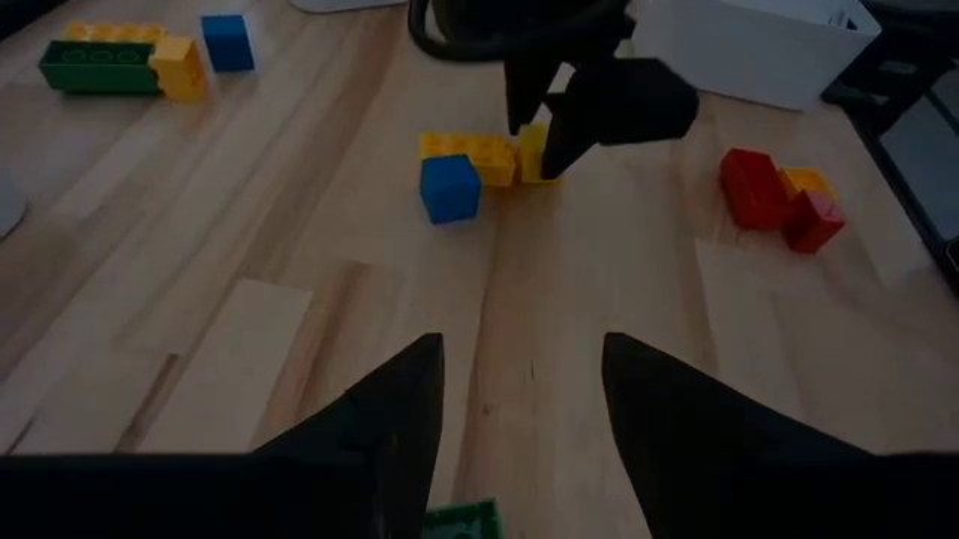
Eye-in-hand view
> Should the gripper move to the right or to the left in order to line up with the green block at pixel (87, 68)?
left
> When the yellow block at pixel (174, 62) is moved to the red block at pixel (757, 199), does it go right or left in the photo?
right
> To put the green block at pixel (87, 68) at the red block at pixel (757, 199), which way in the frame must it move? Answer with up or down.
down
